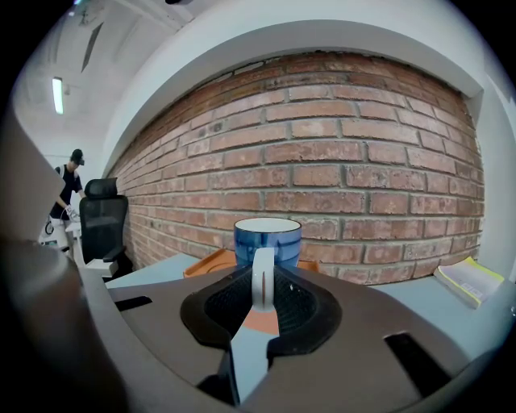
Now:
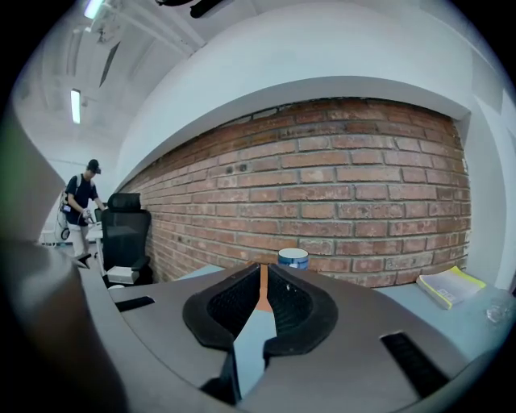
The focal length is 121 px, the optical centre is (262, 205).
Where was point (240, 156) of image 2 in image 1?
[215, 114]
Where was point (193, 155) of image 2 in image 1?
[166, 125]
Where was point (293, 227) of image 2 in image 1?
[281, 199]
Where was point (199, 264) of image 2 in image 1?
[170, 253]
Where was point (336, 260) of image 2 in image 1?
[343, 247]
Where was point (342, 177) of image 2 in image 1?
[348, 131]
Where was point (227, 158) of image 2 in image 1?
[201, 120]
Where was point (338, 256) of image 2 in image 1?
[345, 242]
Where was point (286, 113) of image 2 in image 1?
[274, 64]
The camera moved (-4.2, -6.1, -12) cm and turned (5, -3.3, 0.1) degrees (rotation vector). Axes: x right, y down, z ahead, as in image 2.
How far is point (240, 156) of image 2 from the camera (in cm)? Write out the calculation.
Same point in image 1: (215, 114)
Lens distortion: too large to triangulate
Estimated depth: about 48.9 cm
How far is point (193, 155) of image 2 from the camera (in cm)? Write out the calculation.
Same point in image 1: (166, 125)
Lens distortion: too large to triangulate
Estimated depth: about 62.0 cm
